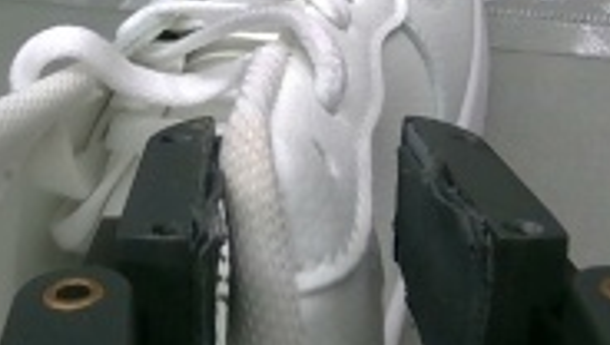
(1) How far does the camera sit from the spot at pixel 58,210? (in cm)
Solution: 10.7
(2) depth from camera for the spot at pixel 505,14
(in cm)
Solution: 23.3
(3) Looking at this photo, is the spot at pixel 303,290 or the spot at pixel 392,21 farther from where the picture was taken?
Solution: spot at pixel 392,21
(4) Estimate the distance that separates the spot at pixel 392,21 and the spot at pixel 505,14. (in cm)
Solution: 10.3
